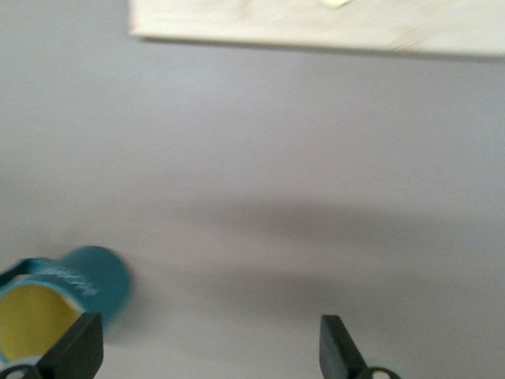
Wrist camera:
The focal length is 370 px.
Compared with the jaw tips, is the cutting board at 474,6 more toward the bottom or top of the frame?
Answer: Top
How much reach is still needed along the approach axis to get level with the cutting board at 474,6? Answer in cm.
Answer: 16.8 cm
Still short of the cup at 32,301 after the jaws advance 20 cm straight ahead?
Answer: No
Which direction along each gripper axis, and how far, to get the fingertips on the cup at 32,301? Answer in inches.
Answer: Left: 6.4 in, down: 2.1 in and forward: 5.6 in
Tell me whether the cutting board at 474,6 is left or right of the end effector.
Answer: Right
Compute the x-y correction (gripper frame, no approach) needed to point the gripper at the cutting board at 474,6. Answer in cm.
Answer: Right: 21.1 cm and up: 19.5 cm
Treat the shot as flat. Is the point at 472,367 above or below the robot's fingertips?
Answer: Below
